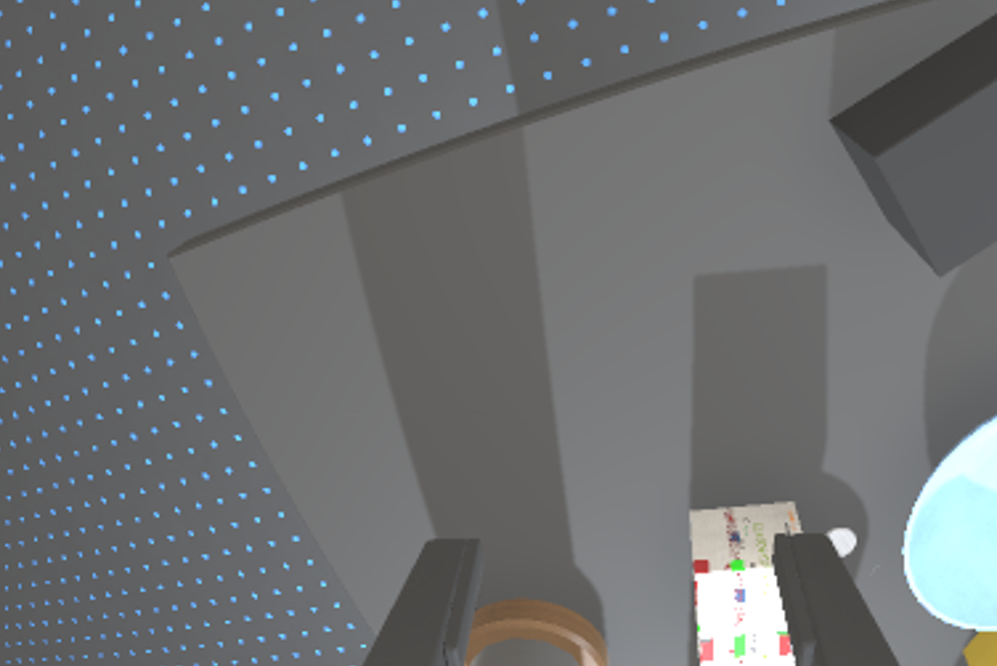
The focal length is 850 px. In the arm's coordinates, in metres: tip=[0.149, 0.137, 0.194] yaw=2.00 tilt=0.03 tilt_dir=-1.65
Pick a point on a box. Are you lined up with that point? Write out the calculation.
Box: at (982, 136)
Spot straight below the gripper: (634, 176)
Gap right in the image ≈ 0.125 m
Gap up in the image ≈ 0.033 m
Image right, in the arm's axes = (cos(yaw), sin(yaw)) = (cos(2.00), sin(2.00)) = (-0.416, 0.909)
Image up, in the arm's axes = (-sin(yaw), cos(yaw)) = (-0.909, -0.416)
Move = gap right × image right + gap up × image up = 0.125 × (-0.416, 0.909) + 0.033 × (-0.909, -0.416) = (-0.082, 0.100) m
New position = tip + move = (0.149, 0.137) + (-0.082, 0.100) = (0.067, 0.237) m
Distance to move = √((-0.082)² + 0.100²) = 0.129 m
Lined up (within 0.02 m)? 0.129 ≥ 0.02, so no
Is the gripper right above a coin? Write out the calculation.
Coin: at (841, 539)
Spot straight below the gripper: (634, 176)
Gap right in the image ≈ 0.108 m
Gap up in the image ≈ -0.196 m
Image right, in the arm's axes = (cos(yaw), sin(yaw)) = (cos(2.00), sin(2.00)) = (-0.416, 0.909)
Image up, in the arm's axes = (-sin(yaw), cos(yaw)) = (-0.909, -0.416)
Move = gap right × image right + gap up × image up = 0.108 × (-0.416, 0.909) + (-0.196) × (-0.909, -0.416) = (0.133, 0.180) m
New position = tip + move = (0.149, 0.137) + (0.133, 0.180) = (0.282, 0.317) m
Distance to move = √(0.133² + 0.180²) = 0.224 m
Lined up (within 0.02 m)? 0.224 ≥ 0.02, so no
